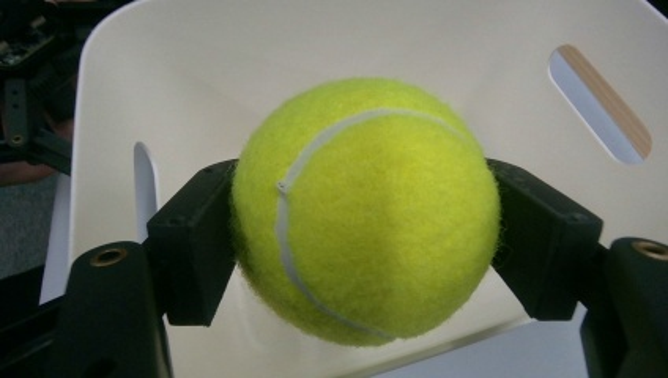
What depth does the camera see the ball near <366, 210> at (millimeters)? 70
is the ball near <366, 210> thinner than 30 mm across No
